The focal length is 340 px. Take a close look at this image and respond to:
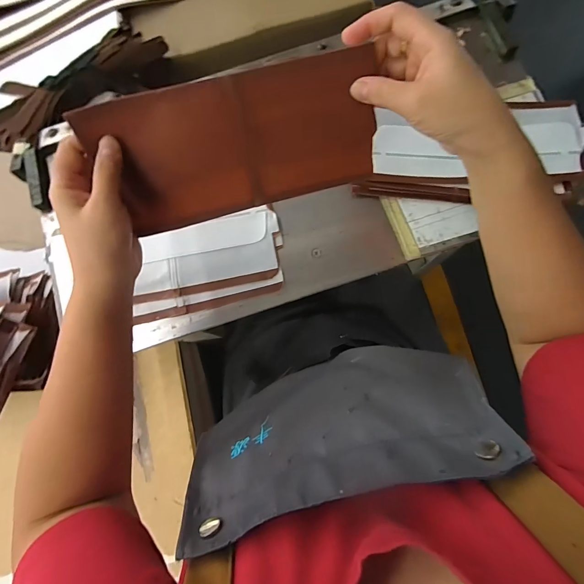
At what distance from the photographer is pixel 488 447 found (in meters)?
0.207

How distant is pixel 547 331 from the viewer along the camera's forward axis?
299 mm

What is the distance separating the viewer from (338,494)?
196 mm

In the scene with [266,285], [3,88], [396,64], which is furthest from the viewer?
[3,88]

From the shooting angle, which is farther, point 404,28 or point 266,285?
point 266,285

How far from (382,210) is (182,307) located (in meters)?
0.258

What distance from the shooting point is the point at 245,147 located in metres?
0.285

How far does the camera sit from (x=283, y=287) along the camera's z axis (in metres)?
0.394

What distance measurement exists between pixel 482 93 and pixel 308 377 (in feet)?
0.845

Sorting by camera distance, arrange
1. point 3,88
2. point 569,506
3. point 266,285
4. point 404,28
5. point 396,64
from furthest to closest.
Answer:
point 3,88 → point 266,285 → point 396,64 → point 404,28 → point 569,506

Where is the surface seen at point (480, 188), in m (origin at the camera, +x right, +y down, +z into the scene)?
(0.150, -0.082, 0.273)

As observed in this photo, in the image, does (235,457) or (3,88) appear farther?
(3,88)

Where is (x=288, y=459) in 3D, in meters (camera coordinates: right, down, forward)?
(-0.002, 0.117, 0.240)

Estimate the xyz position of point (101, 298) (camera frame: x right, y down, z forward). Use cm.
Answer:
(-14.9, 0.5, 26.8)

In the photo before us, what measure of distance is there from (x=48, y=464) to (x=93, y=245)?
176 millimetres

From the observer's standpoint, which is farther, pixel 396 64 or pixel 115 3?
pixel 115 3

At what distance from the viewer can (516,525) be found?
0.574ft

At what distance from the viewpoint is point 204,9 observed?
0.651m

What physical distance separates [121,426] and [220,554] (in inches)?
6.21

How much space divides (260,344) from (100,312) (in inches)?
13.18

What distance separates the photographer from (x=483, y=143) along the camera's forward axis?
241mm

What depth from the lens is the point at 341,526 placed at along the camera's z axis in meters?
0.196

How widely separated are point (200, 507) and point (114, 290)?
174mm
